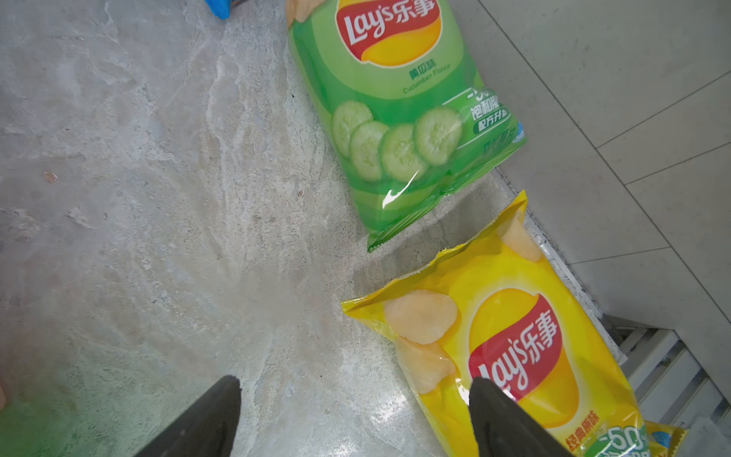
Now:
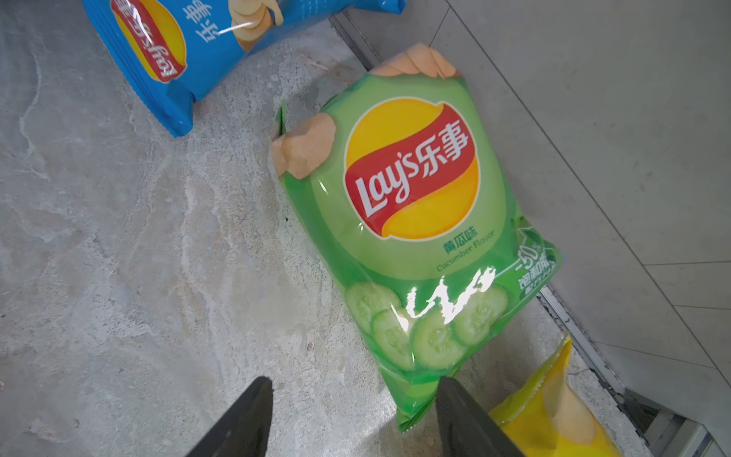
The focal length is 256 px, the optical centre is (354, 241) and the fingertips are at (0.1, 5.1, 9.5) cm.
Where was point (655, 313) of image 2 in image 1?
[613, 201]
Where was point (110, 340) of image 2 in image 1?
[142, 160]
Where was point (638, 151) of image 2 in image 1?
[576, 27]
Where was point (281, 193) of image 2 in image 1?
[290, 76]
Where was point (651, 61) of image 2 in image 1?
out of view
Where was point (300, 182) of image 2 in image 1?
[303, 24]
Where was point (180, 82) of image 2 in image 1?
out of view
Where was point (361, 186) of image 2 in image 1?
[348, 21]
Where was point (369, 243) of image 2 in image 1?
[350, 66]
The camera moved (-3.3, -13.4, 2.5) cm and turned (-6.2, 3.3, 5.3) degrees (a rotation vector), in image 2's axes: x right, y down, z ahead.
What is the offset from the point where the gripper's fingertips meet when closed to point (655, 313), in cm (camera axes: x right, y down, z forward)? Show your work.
Same point in image 1: (613, 201)
Lens distortion: small
Corrected for the turn = (613, 201) rotated by (6.2, -3.3, -5.3) degrees = (585, 152)
Parallax in y = 152 - 313 = -161 px
Pixels from centre = 152 - 241 = -89 px
Depth = (focal length · move down - pixels from centre · move ahead) / parallax = (256 · (-13.4) - (-89) · 2.5) / (-161) = (-3430.4 - (-222.5)) / (-161) = -3207.9 / (-161) = 19.9 cm
Right of the camera ≈ 23.5 cm
Down from the camera ≈ 5.1 cm
Offset = (right, down, depth) - fingertips = (23.5, 5.1, 19.9) - (0.1, 5.1, 9.5) = (23.4, 0.0, 10.4) cm
Would the fingertips close on that exact spot? no
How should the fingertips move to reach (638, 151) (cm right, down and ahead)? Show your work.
Same point in image 1: (576, 27)
Lens distortion: small, but non-square pixels can throw off triangulation
Estimated depth ≈ 15.5 cm
Right of the camera ≈ 17.2 cm
Down from the camera ≈ -5.2 cm
Offset = (right, down, depth) - fingertips = (17.2, -5.2, 15.5) - (0.1, 5.1, 9.5) = (17.1, -10.3, 6.0) cm
Would the fingertips close on that exact spot? no
